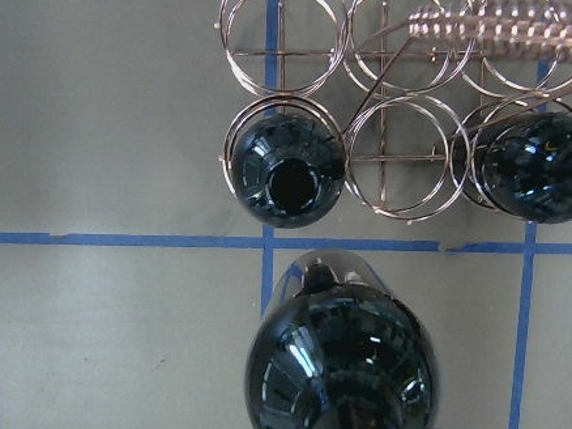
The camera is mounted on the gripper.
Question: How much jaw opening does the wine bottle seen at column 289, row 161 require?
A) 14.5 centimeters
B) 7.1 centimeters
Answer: B)

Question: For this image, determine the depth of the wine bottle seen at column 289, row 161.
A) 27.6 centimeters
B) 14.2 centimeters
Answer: A)

